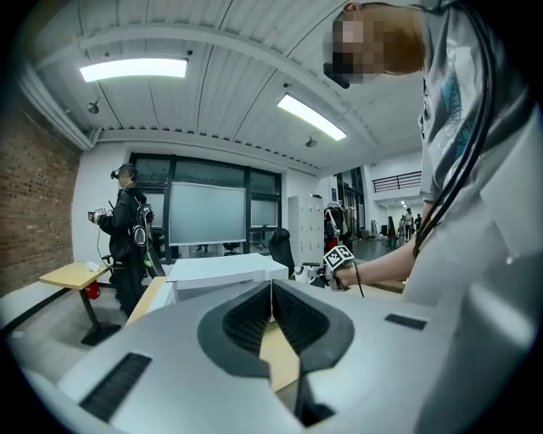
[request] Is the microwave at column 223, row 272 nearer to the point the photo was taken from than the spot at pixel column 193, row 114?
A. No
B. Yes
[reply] B
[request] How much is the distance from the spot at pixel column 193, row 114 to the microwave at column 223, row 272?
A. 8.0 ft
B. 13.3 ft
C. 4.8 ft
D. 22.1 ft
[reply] A
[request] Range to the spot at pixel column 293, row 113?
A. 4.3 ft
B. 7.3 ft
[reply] A
